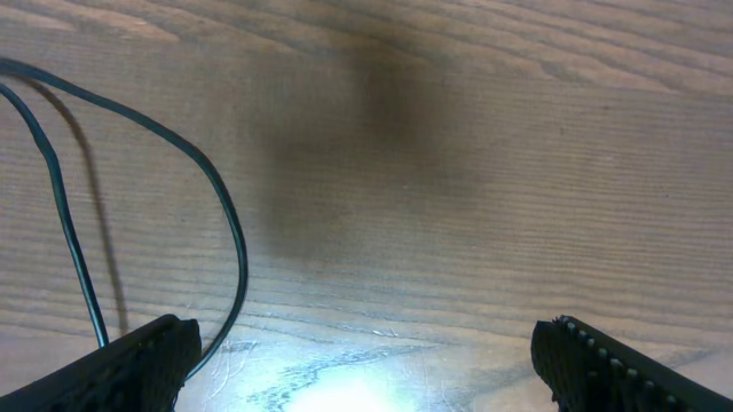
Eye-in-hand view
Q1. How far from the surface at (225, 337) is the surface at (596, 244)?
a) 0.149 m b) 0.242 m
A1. b

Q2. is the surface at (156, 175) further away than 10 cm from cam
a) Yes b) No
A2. a

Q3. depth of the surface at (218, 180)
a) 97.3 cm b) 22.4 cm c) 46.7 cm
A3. b

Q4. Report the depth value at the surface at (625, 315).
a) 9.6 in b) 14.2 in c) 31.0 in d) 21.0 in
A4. a

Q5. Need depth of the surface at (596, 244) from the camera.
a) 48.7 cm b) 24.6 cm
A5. b

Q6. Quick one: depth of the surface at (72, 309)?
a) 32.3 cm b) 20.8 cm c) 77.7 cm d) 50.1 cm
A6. b

